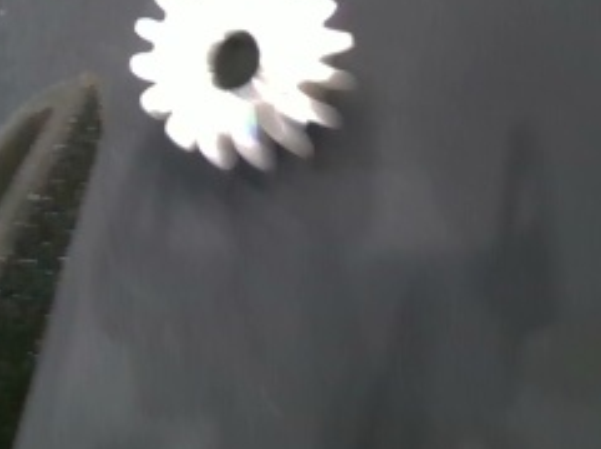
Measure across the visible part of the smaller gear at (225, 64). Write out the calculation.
True size ≈ 4.8 cm
Endpoints: (130, 64), (330, 64)
Size in pixels = 330 - 130 = 200 px
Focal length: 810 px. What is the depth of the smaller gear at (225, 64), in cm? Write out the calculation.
Depth = focal length * true size / size in pixels = 810 * 4.8 / 200 = 19.4 cm
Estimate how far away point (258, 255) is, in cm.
22.5
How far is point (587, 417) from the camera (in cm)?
23.1
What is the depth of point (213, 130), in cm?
19.5
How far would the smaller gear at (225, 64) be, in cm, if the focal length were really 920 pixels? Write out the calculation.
Depth = focal length * true size / size in pixels = 920 * 4.8 / 200 = 22.1 cm
